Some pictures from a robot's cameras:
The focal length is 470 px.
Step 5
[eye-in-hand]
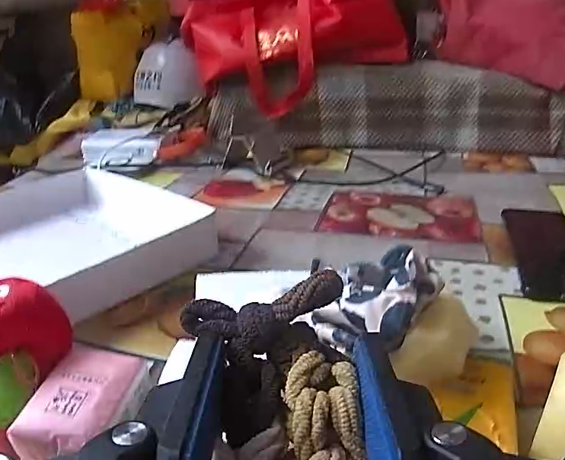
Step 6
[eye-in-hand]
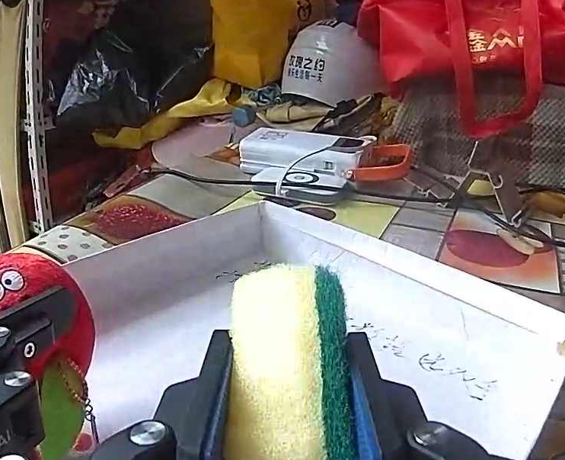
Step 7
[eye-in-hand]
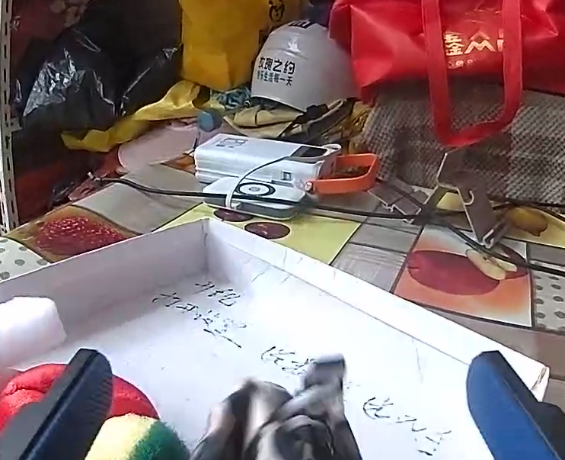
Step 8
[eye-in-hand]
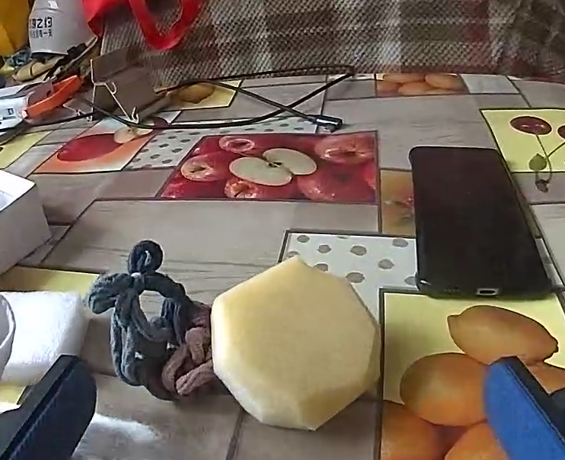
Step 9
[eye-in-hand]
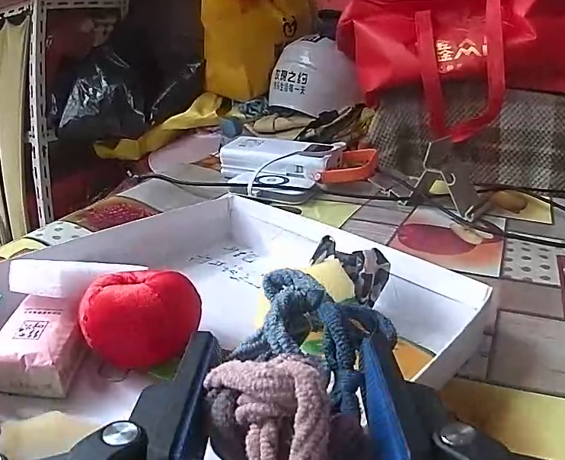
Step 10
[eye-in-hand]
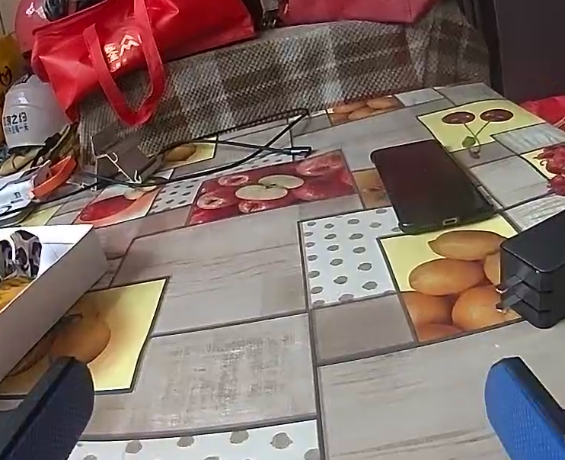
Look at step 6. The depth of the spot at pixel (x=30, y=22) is 82.4cm.
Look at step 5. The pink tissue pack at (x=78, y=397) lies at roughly 20.2cm from the camera.
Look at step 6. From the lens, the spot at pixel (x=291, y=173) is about 51.4cm away.
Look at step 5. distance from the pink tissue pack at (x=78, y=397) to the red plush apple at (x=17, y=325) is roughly 5.2cm
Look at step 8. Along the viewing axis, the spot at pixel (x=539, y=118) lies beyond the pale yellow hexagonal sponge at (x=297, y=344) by 22.4cm.
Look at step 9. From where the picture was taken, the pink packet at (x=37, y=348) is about 21.9cm away.
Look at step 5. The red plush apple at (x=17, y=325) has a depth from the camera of 21.5cm.
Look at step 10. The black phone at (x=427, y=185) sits 38.2cm from the camera.
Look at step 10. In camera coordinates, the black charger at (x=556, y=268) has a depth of 20.2cm.
